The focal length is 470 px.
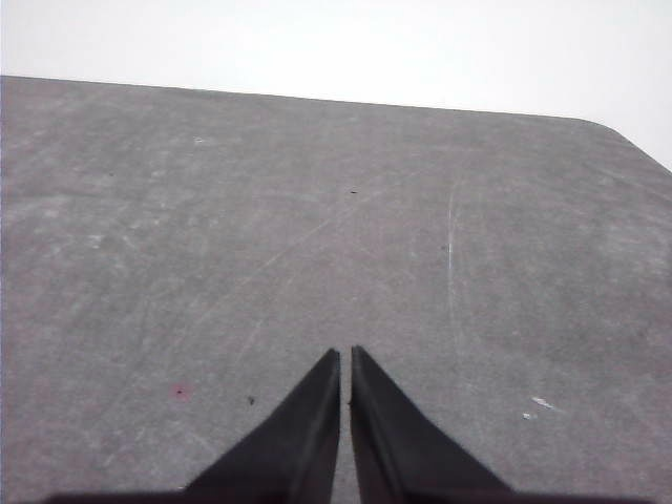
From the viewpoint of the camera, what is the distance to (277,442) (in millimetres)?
79

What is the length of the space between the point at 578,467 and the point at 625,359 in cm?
9.7

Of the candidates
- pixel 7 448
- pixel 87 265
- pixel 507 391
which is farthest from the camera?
pixel 87 265

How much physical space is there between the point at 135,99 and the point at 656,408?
65.0 centimetres

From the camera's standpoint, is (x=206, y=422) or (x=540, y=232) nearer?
(x=206, y=422)

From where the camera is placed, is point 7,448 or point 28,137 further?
point 28,137

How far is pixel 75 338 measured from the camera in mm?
274

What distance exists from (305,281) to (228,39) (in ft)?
1.514

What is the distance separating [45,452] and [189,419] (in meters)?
0.063

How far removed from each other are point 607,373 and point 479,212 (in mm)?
194

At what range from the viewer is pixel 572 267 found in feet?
1.240

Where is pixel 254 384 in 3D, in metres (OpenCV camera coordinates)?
(-0.049, 0.072, 0.257)

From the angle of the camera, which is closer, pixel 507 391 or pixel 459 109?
pixel 507 391

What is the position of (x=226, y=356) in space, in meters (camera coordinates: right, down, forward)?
(-0.068, 0.060, 0.272)

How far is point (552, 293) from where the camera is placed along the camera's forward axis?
0.347 meters

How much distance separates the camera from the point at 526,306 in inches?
13.07

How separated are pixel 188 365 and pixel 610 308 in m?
0.286

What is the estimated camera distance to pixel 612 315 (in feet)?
1.088

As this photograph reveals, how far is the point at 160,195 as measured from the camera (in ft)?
1.381

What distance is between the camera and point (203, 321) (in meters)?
0.294

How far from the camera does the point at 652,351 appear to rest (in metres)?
0.305

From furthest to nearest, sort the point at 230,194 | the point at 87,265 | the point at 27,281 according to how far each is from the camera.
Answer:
the point at 230,194, the point at 87,265, the point at 27,281

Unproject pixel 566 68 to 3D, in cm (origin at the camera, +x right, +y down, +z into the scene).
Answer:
(30.6, -25.2, 66.0)
